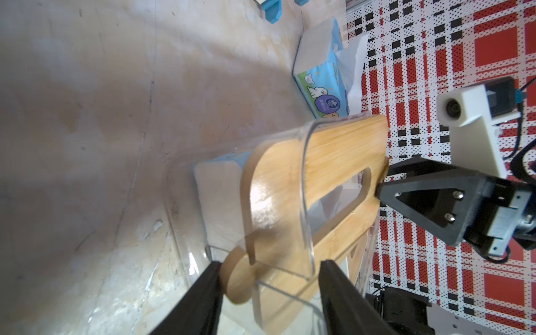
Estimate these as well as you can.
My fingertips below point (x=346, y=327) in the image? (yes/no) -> No.
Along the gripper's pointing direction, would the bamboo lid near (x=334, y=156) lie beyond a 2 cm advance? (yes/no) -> Yes.
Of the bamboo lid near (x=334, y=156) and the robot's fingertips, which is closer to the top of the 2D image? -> The bamboo lid near (x=334, y=156).
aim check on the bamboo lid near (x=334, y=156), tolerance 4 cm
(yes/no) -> No.
